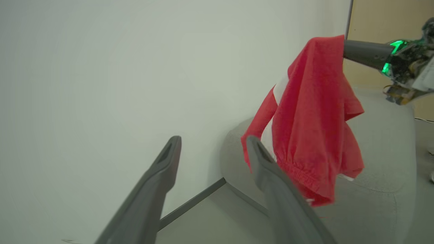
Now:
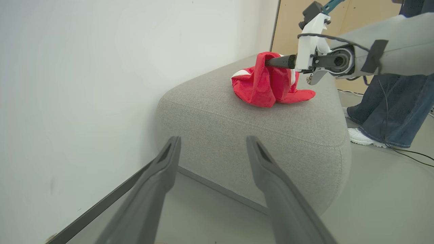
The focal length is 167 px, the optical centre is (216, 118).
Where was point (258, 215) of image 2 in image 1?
out of view
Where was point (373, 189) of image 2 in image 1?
out of view
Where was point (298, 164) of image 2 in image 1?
[349, 206]
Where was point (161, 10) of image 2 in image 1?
[230, 67]
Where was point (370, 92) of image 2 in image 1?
out of view
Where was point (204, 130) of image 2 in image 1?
hidden
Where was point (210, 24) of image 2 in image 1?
[269, 68]
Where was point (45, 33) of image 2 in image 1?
[162, 94]
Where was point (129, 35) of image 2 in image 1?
[208, 88]
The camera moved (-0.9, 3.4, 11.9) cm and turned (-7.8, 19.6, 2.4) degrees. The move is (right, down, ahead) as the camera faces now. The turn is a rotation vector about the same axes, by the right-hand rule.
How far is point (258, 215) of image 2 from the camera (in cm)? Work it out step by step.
In image 1: out of view, so can't triangulate
Depth by eye ≈ 53.7 cm
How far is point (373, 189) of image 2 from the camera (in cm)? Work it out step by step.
In image 1: out of view, so can't triangulate
Depth by eye ≈ 63.1 cm
